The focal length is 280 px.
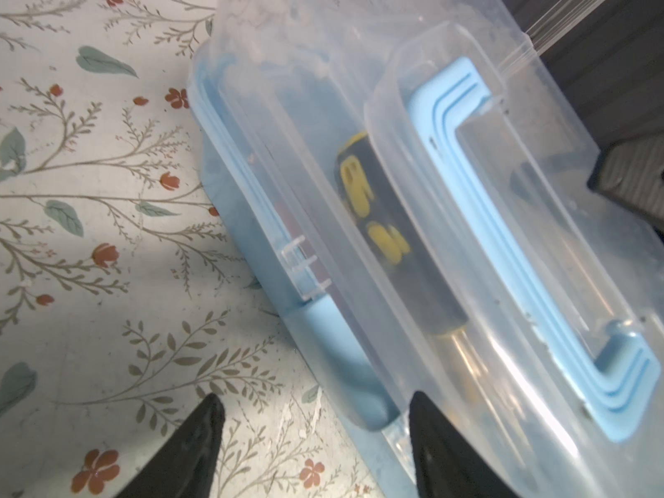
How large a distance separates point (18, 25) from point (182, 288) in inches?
6.87

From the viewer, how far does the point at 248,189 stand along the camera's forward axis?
0.102 meters

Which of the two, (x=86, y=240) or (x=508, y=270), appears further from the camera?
(x=86, y=240)

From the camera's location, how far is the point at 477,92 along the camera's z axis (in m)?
0.093

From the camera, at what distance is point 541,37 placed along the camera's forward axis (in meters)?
0.575

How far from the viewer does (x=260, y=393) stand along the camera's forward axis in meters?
0.158

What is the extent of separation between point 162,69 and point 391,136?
19.1 cm

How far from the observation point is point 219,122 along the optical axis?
0.102 m

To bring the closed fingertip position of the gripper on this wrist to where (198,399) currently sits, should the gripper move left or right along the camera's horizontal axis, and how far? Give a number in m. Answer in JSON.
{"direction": "left", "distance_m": 0.064}

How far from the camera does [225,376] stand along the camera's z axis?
153mm

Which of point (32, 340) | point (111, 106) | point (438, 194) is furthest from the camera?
point (111, 106)

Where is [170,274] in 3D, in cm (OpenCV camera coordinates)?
(-9.2, 1.3, 15.4)

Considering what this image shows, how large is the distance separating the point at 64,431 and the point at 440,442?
15.6 cm

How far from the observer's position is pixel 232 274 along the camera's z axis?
0.557 ft

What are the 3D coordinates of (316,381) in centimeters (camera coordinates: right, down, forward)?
(-1.0, 7.7, 17.5)

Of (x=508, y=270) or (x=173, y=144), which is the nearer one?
(x=508, y=270)

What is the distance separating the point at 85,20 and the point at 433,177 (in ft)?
0.794

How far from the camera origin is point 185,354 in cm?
14.7

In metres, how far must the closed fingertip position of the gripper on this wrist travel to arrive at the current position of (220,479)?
0.089

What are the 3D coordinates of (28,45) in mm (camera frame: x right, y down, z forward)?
(-178, -111, 153)

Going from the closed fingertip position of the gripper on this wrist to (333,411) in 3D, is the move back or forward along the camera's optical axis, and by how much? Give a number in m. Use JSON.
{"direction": "forward", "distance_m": 0.081}

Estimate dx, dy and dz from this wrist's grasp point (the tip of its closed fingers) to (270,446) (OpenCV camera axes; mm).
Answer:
(-28, 51, 59)

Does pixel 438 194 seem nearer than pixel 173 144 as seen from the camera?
Yes

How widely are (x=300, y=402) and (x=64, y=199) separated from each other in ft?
0.551

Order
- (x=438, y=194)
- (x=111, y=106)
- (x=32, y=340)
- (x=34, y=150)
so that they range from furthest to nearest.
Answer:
1. (x=111, y=106)
2. (x=34, y=150)
3. (x=32, y=340)
4. (x=438, y=194)

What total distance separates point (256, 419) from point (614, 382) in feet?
0.506

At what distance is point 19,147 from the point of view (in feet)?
0.452
